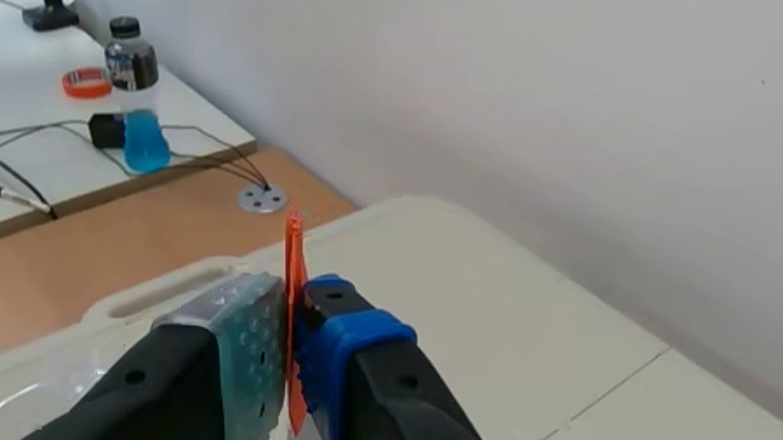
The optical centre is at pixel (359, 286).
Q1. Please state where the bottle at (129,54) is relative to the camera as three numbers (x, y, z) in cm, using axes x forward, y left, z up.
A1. (93.1, 31.4, 32.0)

